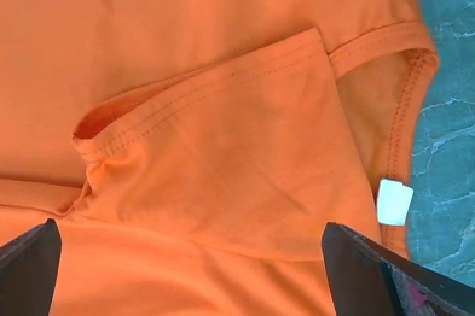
Give the depth of the orange cloth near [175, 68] relative to the camera. (in centimetres) Roughly is fine. Just the number.
27

